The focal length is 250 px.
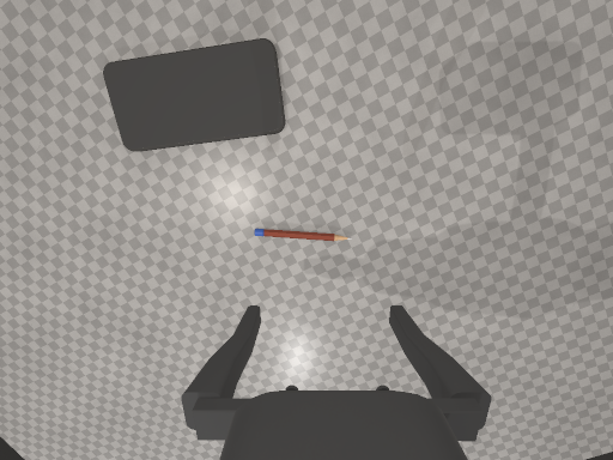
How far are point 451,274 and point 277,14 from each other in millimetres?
271

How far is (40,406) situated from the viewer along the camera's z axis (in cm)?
30.3

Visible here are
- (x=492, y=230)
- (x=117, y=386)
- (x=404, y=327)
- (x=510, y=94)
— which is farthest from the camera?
(x=117, y=386)

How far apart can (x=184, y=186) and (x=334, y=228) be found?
0.144 metres

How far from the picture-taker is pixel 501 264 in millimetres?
235

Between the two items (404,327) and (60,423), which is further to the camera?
(60,423)

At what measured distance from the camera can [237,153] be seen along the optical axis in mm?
218

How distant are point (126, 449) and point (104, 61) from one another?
1.448 feet

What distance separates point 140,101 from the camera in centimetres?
20.3

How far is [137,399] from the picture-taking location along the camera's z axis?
0.294 meters

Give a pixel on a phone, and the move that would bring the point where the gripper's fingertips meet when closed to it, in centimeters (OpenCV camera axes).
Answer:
(196,95), offset (-10.1, -16.6, 3.5)

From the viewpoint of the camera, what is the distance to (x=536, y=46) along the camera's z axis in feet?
0.622

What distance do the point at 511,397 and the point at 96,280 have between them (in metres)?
0.466

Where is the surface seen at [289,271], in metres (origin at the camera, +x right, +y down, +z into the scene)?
(-0.017, 0.041, 0.245)

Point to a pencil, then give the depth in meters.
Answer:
(298,235), 0.228 meters

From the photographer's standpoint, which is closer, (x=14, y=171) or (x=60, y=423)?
(x=14, y=171)

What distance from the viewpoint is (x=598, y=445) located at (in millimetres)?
285

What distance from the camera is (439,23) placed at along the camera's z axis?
0.618 ft

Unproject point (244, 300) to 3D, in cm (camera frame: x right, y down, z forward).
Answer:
(-6.4, 7.3, 25.5)
